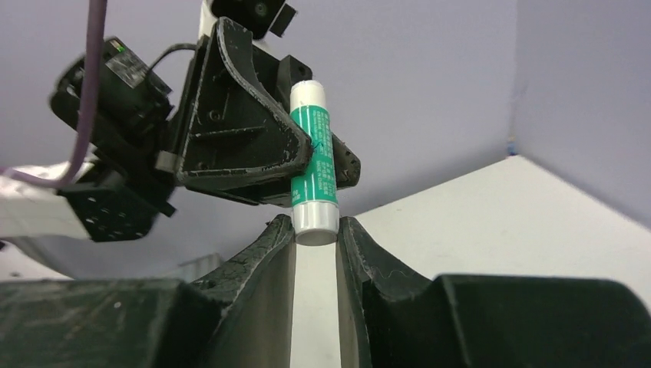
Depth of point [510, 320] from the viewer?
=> Somewhere near 3.1 centimeters.
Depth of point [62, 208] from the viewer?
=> Somewhere near 27.5 centimeters.
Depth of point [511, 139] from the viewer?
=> Somewhere near 80.5 centimeters.
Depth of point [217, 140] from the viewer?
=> Somewhere near 17.4 centimeters.
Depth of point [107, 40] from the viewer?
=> Somewhere near 22.7 centimeters.
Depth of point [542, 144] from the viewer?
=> Somewhere near 71.7 centimeters.
